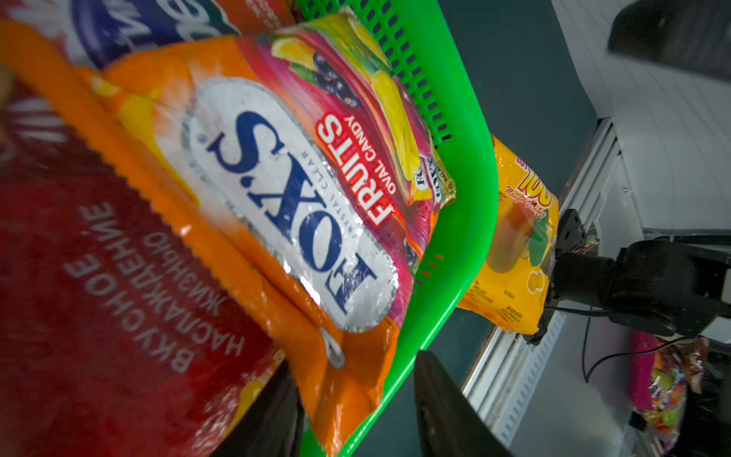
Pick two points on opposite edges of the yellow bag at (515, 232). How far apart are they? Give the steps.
True size: about 14.3 cm
Opposite edges: (497, 324), (529, 167)
Size in the image = sqrt((529 - 497)^2 + (324 - 167)^2) = 160 px
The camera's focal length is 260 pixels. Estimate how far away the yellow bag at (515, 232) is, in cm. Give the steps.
Depth = focal length * true size / size in the image = 260 * 14.3 / 160 = 23.2 cm
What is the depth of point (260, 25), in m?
0.12
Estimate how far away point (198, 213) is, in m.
0.07
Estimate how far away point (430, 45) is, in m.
0.14
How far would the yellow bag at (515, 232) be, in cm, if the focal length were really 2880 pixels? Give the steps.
Depth = focal length * true size / size in the image = 2880 * 14.3 / 160 = 257.4 cm
